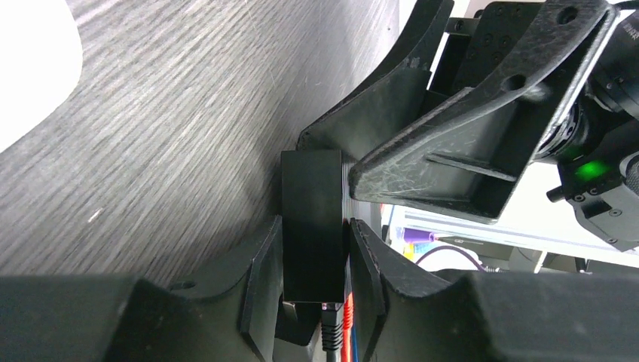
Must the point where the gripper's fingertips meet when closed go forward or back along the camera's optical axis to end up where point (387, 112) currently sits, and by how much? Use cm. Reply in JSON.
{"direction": "forward", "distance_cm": 3.2}

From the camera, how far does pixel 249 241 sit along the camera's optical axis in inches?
4.19

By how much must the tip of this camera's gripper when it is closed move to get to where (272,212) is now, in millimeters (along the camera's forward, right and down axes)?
(10, -20, -3)

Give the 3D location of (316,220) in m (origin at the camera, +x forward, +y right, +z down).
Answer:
(0.137, -0.001, 0.016)

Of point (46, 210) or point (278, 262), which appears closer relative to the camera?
point (46, 210)

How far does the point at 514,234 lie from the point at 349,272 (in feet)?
2.290

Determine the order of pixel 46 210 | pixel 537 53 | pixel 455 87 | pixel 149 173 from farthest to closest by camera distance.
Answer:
pixel 455 87 > pixel 537 53 > pixel 149 173 > pixel 46 210

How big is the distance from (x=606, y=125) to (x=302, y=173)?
21.5 cm

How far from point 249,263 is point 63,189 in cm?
4.5

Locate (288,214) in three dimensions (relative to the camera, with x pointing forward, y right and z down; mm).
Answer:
(138, -13, 14)

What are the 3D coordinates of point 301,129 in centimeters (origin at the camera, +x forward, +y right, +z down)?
(17.8, -1.0, -2.8)

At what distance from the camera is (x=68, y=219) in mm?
70

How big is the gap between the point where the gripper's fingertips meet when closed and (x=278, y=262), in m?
0.026

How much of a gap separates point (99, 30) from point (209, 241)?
72mm

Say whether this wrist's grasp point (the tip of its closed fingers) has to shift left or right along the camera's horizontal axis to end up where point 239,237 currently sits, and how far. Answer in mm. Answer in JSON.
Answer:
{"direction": "left", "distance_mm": 30}

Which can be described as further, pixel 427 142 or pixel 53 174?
pixel 427 142

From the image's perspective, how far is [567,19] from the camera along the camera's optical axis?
0.132 m

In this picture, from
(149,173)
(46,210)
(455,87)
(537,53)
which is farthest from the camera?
(455,87)

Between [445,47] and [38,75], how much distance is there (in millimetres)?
201

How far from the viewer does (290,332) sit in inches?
5.74

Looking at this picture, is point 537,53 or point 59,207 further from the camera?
point 537,53

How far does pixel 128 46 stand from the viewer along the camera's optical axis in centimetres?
7.7

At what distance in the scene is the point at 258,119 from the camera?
13.6 centimetres

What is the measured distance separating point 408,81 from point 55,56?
157mm

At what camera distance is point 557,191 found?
239mm

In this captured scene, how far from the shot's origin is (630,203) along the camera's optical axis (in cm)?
20.6

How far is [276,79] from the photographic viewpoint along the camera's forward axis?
0.146 meters
